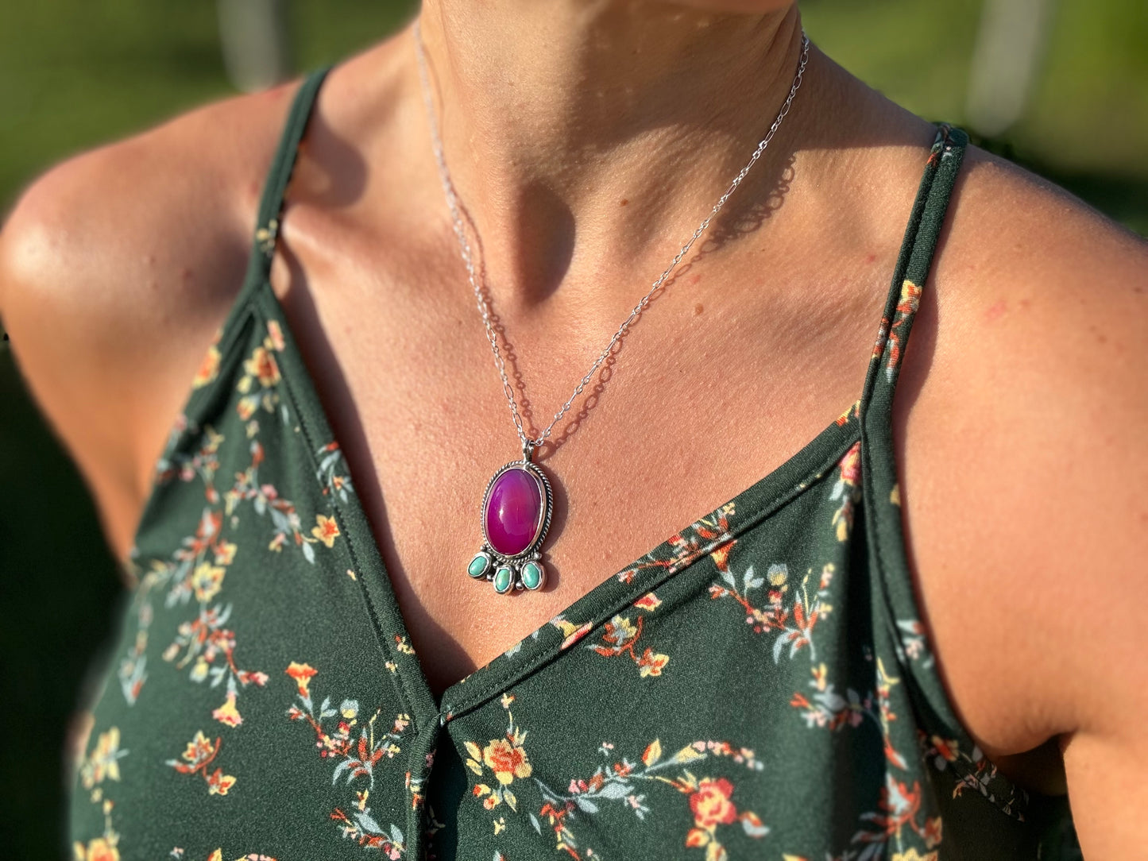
From the viewpoint of this photo, the oval purple stone at (x=513, y=511) is 0.49 meters away.
The silver chain necklace sits 0.50 meters from the camera.
The surface at (x=851, y=208) and the oval purple stone at (x=513, y=511) sit about 0.13 meters from each other.
In camera coordinates, the pendant has a depth of 0.49 meters.
